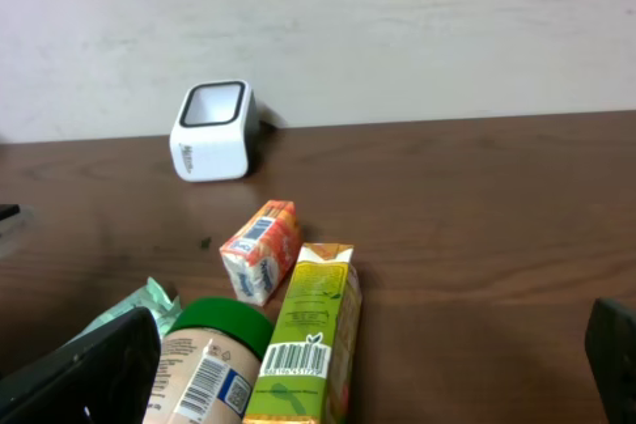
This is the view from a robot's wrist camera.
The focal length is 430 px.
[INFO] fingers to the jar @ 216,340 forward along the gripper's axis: 9.8 centimetres
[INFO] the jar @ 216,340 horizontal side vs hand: left
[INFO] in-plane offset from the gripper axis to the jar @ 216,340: left by 7.9 centimetres / down by 9.6 centimetres
